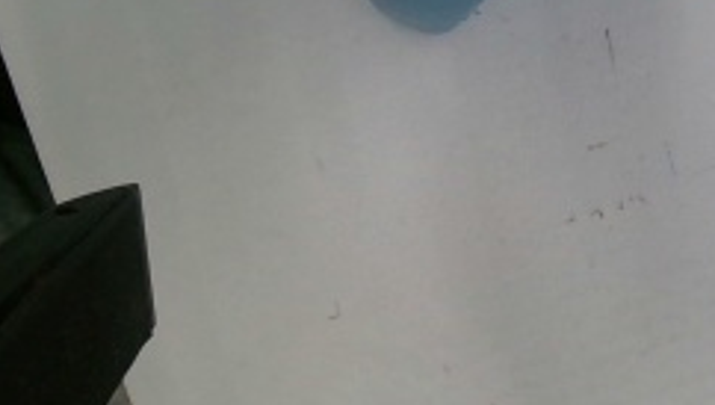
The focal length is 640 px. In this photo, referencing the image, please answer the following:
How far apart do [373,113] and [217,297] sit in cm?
10.4

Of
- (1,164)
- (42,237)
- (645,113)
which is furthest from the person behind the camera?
(1,164)

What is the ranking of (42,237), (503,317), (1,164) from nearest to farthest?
1. (42,237)
2. (503,317)
3. (1,164)

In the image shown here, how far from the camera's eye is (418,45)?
255mm

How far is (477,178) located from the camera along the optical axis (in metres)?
0.26

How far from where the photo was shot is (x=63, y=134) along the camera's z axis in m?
0.27

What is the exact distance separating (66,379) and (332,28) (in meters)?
0.20

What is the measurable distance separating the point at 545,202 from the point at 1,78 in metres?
0.45

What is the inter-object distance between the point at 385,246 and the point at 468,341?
0.06m

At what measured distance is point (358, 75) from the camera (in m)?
0.26

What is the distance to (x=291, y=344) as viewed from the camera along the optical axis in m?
0.28

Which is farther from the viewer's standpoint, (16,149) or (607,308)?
(16,149)

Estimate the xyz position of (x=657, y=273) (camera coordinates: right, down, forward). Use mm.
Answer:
(126, 30, 265)

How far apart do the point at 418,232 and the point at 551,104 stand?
75 millimetres

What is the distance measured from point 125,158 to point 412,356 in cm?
14.8

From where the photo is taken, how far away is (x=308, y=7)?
0.26 m

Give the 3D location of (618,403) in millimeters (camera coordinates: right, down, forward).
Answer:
(113, 87, 277)

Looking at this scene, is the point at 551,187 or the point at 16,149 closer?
the point at 551,187

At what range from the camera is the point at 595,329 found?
0.27 m

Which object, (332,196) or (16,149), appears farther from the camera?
(16,149)

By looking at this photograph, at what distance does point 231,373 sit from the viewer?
288 millimetres

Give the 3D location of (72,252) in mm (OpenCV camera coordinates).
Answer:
(-33, 6, 77)

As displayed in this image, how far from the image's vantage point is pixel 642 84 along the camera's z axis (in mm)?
250
